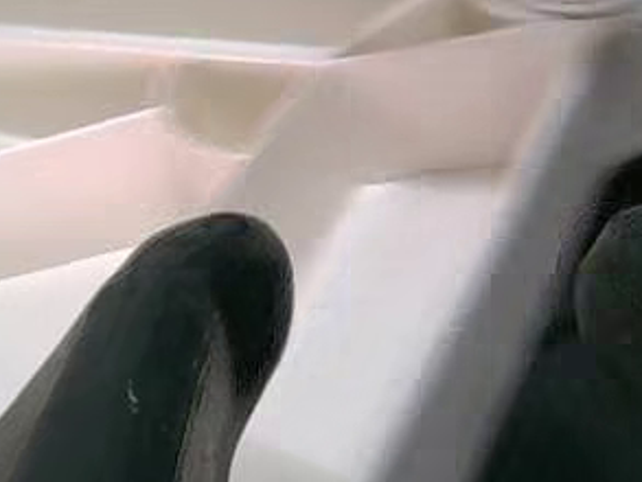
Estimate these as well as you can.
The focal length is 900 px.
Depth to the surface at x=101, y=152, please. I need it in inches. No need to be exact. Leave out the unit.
8
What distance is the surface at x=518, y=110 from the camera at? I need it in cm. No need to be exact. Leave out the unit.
17
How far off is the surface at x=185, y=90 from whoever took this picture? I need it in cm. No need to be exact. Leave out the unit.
20
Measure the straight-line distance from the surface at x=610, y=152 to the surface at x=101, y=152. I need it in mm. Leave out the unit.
104
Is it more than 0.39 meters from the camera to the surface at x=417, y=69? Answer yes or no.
No.
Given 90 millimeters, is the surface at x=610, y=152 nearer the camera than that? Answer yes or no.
No.
